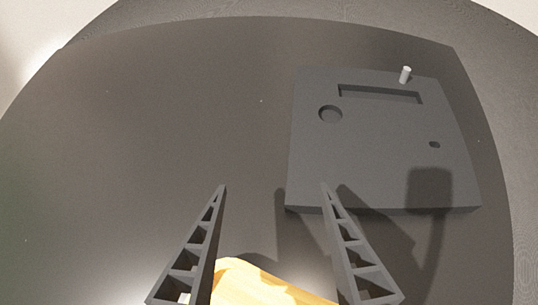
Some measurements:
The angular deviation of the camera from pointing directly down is 33°.
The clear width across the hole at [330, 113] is 2.7 centimetres.
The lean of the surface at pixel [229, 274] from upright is 90°.
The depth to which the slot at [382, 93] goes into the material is 1.1 centimetres.
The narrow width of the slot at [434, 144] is 0.9 centimetres.
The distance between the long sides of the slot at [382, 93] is 2.4 centimetres.
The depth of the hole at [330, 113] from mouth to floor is 0.8 centimetres.
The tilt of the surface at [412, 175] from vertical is 90°.
